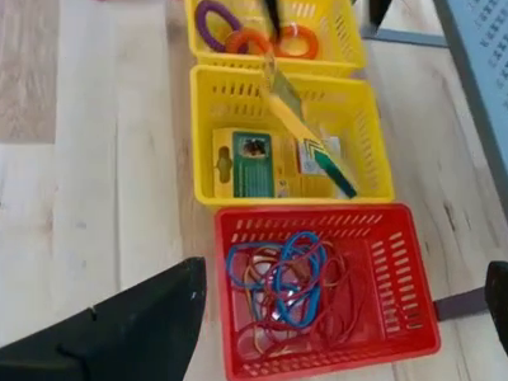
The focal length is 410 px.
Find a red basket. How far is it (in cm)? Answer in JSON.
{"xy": [370, 234], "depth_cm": 35.5}
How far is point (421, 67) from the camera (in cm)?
47.2
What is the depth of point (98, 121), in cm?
32.8
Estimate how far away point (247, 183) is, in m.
0.335
